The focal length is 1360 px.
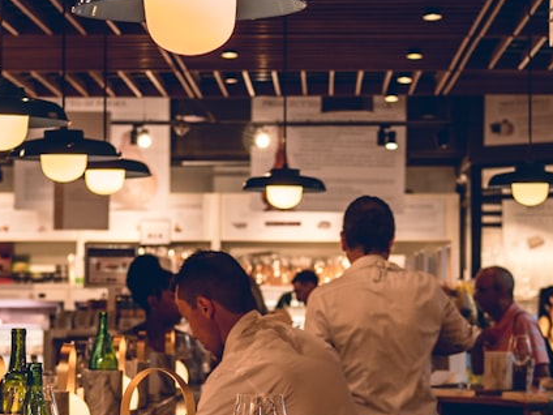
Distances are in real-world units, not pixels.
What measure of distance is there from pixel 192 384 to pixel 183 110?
28.1ft

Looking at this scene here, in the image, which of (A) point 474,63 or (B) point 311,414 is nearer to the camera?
(B) point 311,414

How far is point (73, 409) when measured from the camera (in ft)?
14.7

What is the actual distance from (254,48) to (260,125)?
343cm

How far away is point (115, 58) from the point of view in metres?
10.3

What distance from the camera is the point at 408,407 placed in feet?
18.4

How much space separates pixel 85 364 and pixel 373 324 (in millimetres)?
1481

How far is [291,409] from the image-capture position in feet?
12.8

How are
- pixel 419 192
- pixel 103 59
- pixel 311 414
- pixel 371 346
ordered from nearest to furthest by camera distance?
pixel 311 414 → pixel 371 346 → pixel 103 59 → pixel 419 192

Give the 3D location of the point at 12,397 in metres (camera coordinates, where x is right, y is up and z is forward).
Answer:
(-0.75, -0.54, 3.82)

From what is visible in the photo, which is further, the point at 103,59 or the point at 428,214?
the point at 428,214

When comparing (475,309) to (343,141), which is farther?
(343,141)

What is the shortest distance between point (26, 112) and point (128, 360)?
1853 mm

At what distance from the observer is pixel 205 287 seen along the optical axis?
4.21 m

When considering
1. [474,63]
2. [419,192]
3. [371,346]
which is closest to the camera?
[371,346]

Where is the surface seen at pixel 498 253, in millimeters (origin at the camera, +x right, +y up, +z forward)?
(2454, -517, 15191)

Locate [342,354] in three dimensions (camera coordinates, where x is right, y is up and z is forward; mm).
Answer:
(275, -614, 5688)

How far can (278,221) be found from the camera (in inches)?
583

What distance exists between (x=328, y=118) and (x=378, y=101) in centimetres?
72

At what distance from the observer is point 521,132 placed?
1406cm

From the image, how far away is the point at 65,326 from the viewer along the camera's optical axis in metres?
9.34

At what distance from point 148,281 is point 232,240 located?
25.3 ft

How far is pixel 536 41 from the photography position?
34.0 ft
